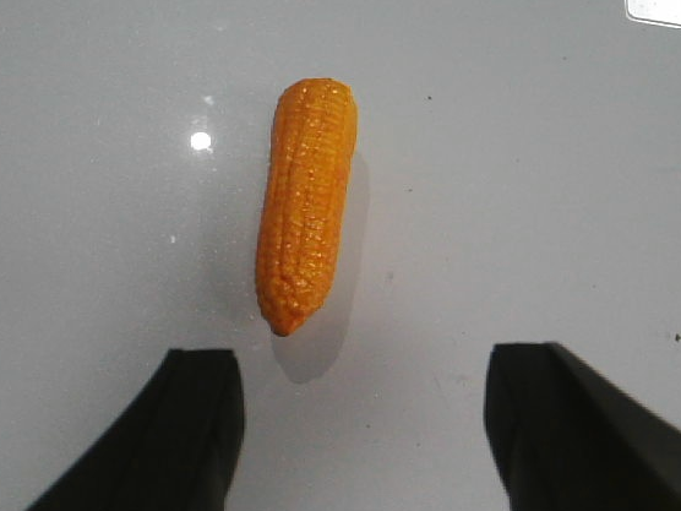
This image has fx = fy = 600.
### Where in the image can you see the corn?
[305, 219]

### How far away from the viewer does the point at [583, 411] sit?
About 90 mm

